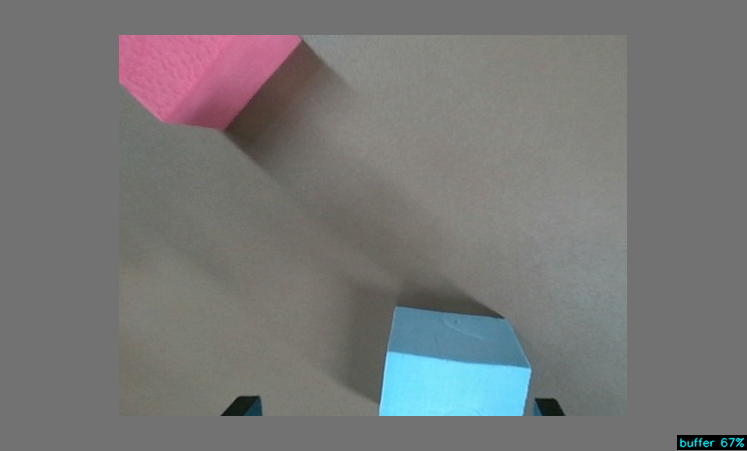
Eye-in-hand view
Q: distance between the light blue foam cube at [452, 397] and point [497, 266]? 78 millimeters.
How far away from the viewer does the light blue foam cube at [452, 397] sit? 189 millimeters.
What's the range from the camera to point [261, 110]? 240 millimeters.
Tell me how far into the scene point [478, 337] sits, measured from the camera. 214 millimeters.
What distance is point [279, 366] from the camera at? 260 millimeters.
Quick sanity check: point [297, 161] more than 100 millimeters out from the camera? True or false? True.
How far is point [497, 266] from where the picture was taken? 240 millimeters.
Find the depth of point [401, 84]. 231 millimeters.
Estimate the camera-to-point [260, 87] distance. 237 millimeters.
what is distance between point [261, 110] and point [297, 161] 30 millimeters.
